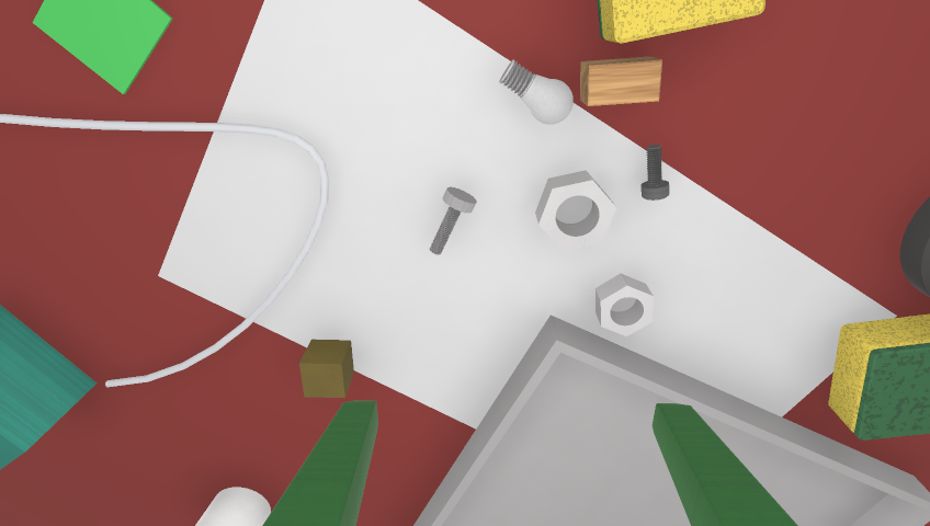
fingers to the block at x=327, y=368 forward along the tool axis	177 millimeters
the block at x=327, y=368 left/right from fingers	left: 104 millimeters
end effector approach distance the bolt at x=452, y=215	189 millimeters
the bolt at x=655, y=176 left or right of hand	right
